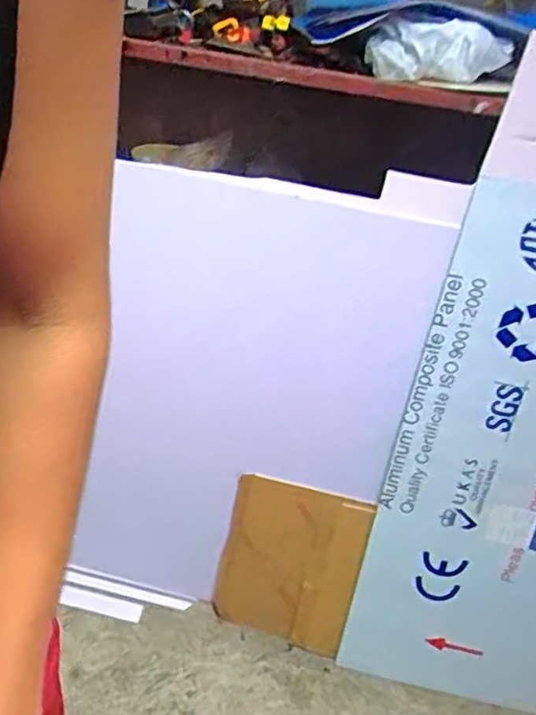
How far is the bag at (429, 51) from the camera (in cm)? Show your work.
Edges: (365, 48), (512, 53)
Physical size ~ 23.8 cm
Size in pixels = sqrt((512 - 365)**2 + (53 - 48)**2) = 147 px
Focal length ~ 610 px
Distance from the camera = focal length * physical size / size in pixels = 610 * 23.8 / 147 = 98.8 cm
